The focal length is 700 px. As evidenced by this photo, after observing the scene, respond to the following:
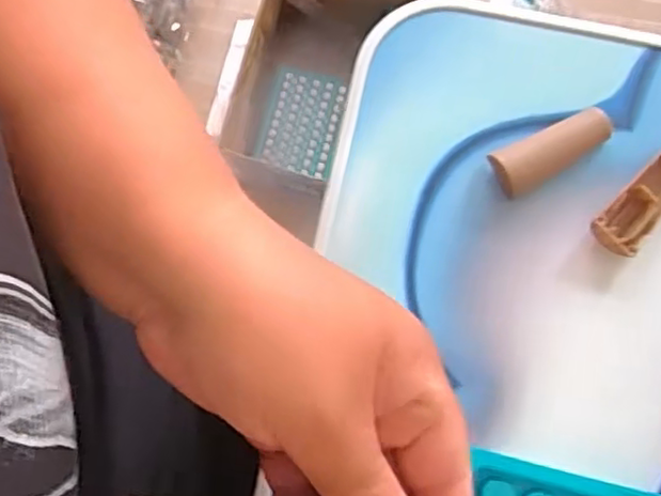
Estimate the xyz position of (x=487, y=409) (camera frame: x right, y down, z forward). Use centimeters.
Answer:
(6.1, 6.3, 27.3)

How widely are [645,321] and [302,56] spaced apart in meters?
0.68

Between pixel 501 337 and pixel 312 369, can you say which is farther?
pixel 501 337

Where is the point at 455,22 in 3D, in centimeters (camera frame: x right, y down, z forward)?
(5.5, -9.8, 30.8)

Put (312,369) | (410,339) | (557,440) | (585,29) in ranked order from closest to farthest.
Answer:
(312,369), (410,339), (557,440), (585,29)

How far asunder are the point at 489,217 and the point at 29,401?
0.19 m

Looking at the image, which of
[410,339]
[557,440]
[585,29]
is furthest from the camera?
[585,29]

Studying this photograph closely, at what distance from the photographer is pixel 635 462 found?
0.898ft

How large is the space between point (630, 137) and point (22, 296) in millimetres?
247

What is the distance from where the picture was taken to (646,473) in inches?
10.77

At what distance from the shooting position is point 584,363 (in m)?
0.28

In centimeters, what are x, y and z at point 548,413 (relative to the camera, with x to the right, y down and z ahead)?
(8.5, 6.4, 27.5)

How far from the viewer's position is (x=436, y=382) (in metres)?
0.21

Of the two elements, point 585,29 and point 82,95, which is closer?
point 82,95

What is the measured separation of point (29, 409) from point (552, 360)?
0.19 metres

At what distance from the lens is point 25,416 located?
0.19 metres

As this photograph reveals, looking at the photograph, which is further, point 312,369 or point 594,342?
point 594,342

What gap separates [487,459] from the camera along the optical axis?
0.847 feet

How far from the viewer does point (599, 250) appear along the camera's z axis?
0.29 m

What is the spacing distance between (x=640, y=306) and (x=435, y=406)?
122 mm

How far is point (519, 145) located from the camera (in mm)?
291

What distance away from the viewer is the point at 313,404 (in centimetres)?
18.5

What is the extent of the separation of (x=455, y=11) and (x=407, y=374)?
17.6cm
